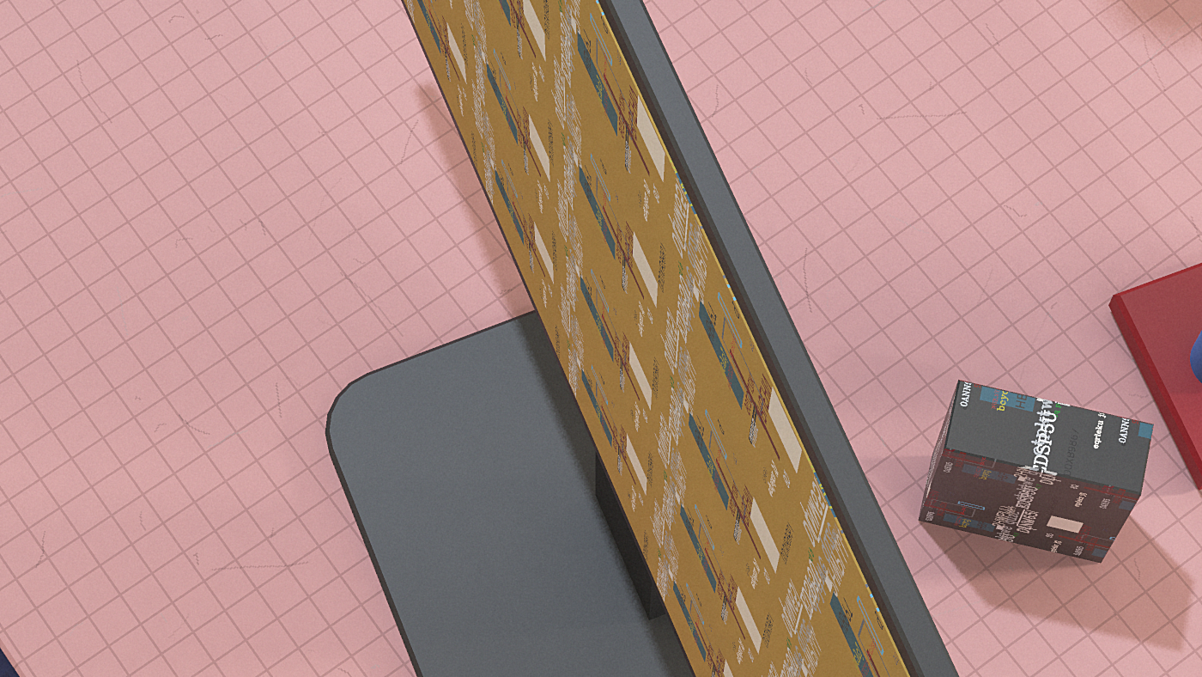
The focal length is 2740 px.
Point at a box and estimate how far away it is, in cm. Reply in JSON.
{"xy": [1035, 472], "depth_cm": 99.9}
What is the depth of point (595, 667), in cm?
104.8
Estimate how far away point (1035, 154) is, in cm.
114.0
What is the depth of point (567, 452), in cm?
108.0
